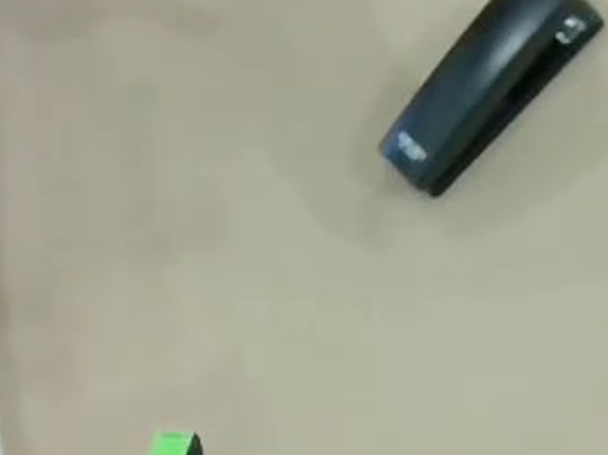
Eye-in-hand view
the spot at pixel 292,371 distance to camera: 43 centimetres
the spot at pixel 522,351 range from camera: 38 centimetres
est. distance the spot at pixel 481,219 to the spot at pixel 212,299: 15 centimetres
farther from camera (the spot at pixel 231,96 vs the spot at pixel 481,219): the spot at pixel 231,96
depth of the spot at pixel 593,435: 36 centimetres
the spot at pixel 212,299 depth (from camera): 45 centimetres
viewer distance to the spot at pixel 422,189: 38 centimetres
